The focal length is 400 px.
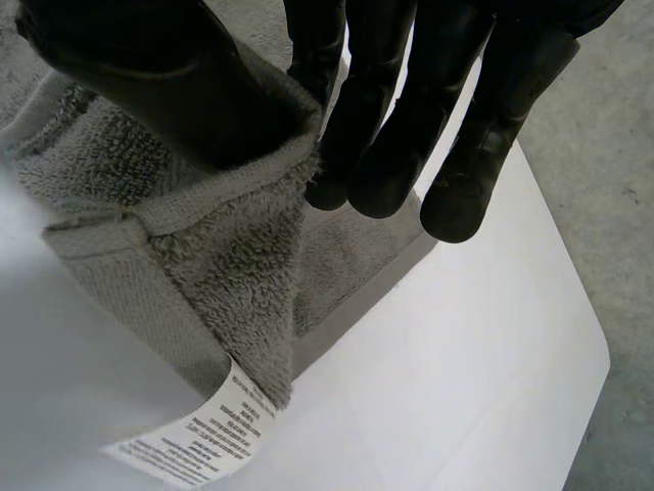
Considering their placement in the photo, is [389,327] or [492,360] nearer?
[389,327]

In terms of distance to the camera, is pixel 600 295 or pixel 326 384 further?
pixel 600 295

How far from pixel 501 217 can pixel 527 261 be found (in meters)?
0.070

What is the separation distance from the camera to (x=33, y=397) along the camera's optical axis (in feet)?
0.521

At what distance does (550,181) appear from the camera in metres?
0.644

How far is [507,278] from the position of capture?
18.21 inches

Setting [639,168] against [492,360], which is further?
[639,168]

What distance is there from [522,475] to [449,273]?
19.9 centimetres

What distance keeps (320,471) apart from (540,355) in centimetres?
33.9

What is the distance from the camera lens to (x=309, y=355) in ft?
0.827

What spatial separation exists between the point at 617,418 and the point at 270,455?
27.57 inches

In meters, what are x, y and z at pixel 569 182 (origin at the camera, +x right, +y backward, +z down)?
(0.386, -0.625, -0.093)

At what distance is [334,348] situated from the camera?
0.873ft

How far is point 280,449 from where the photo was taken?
0.725 ft

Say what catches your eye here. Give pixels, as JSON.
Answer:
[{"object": "white care label", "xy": [200, 434]}]

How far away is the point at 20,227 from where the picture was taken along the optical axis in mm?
169

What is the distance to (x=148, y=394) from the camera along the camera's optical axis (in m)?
0.185

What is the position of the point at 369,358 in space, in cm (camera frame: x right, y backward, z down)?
(3.2, -28.3, 8.2)
